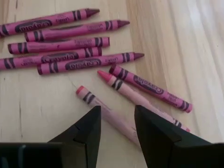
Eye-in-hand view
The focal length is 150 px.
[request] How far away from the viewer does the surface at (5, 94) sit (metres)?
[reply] Maybe 0.111 metres.
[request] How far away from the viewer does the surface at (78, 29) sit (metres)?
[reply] Maybe 0.130 metres.
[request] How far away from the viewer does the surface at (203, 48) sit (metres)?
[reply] Maybe 0.166 metres.
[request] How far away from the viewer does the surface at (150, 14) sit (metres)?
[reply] Maybe 0.161 metres.
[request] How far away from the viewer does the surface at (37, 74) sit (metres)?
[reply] Maybe 0.120 metres.
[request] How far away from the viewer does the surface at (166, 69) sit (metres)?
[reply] Maybe 0.149 metres.
